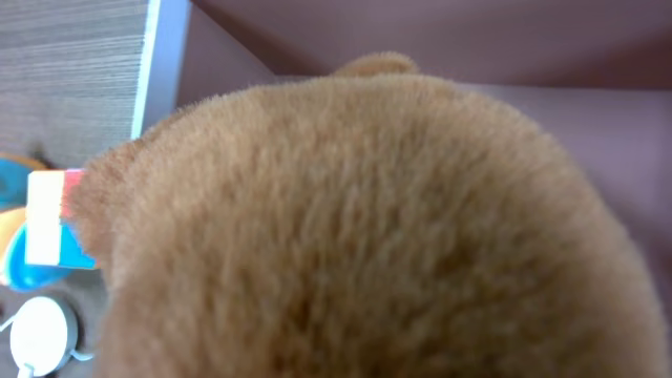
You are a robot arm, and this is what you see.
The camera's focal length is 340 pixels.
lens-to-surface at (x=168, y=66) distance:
4.4 inches
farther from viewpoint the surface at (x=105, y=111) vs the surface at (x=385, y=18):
the surface at (x=105, y=111)
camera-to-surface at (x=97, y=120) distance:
9.2 inches
